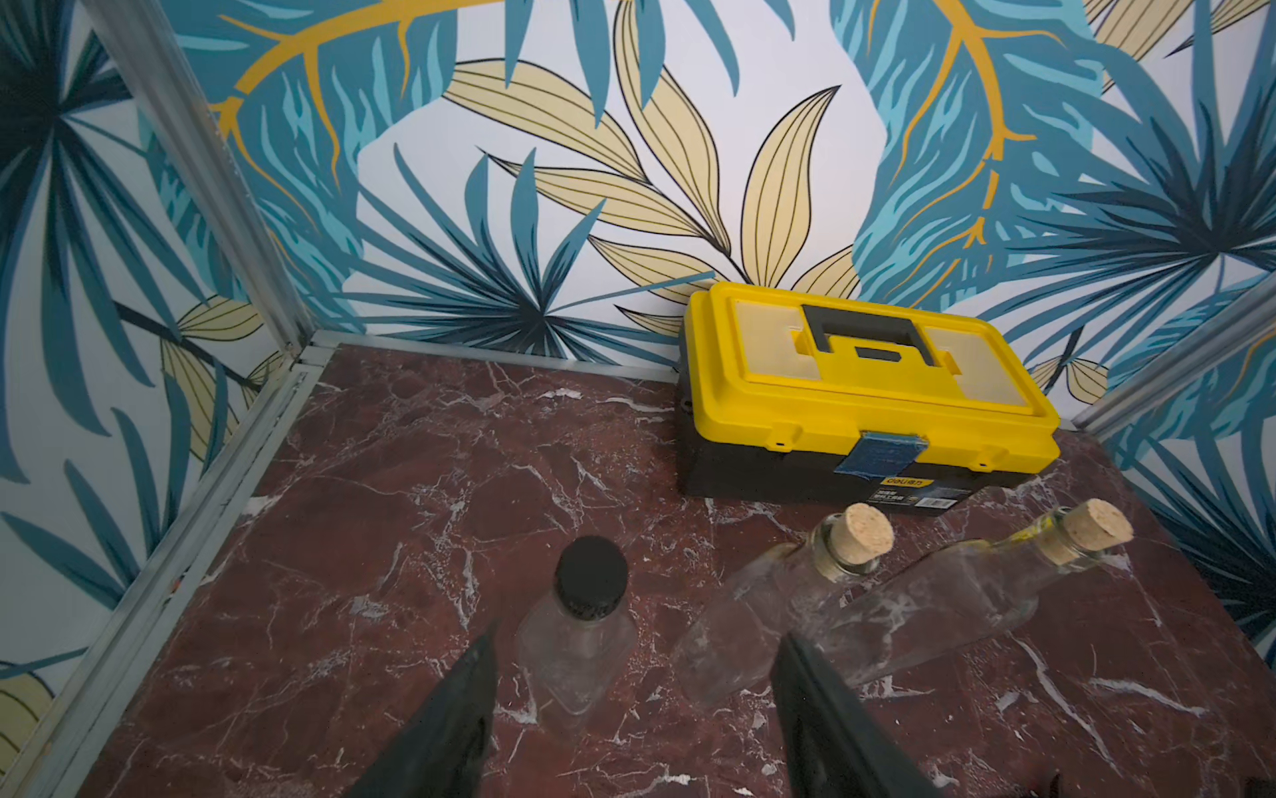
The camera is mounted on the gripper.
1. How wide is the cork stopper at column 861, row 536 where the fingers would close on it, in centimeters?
2.8
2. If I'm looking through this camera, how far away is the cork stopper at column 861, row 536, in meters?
0.199
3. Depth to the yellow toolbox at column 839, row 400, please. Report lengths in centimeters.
38.9
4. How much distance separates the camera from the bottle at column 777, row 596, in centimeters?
24.8
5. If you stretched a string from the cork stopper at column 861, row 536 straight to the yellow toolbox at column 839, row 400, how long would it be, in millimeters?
212
